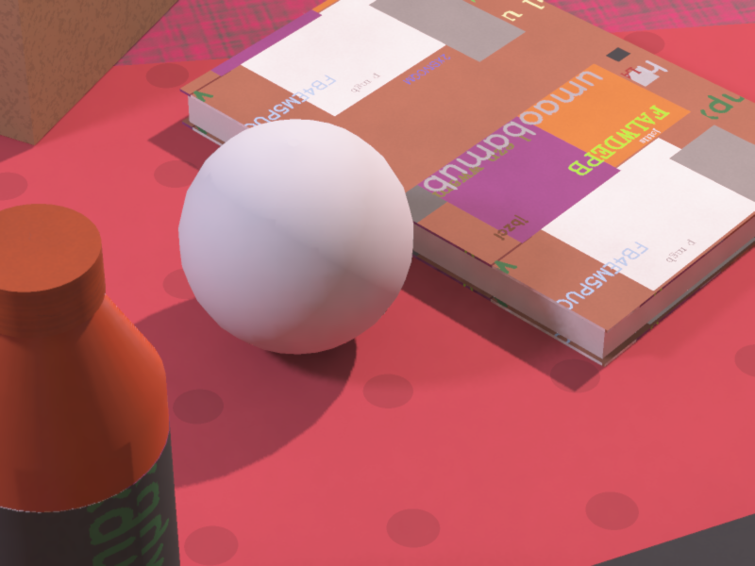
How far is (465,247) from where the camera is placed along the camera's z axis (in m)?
0.699

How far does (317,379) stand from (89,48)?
163mm

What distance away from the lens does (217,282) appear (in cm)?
65.0

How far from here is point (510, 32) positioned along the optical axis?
2.575 feet

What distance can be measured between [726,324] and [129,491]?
0.754 feet

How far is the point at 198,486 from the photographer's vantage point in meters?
0.643

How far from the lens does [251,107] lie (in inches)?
29.62

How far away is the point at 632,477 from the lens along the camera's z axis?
64.6cm

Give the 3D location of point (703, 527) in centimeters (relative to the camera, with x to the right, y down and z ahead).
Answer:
(8.7, 6.5, 63.2)

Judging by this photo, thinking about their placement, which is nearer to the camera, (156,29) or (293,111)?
(293,111)

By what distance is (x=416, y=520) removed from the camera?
634 millimetres

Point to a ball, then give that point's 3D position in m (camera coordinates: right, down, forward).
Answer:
(295,236), at (-0.022, -0.013, 0.639)

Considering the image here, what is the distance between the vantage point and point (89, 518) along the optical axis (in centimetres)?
52.9

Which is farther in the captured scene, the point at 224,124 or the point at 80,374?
the point at 224,124

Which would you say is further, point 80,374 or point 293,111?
point 293,111

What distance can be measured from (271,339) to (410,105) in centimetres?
12.7

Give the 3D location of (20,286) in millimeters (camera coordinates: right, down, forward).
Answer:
(-75, 1, 500)

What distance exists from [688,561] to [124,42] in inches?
11.55
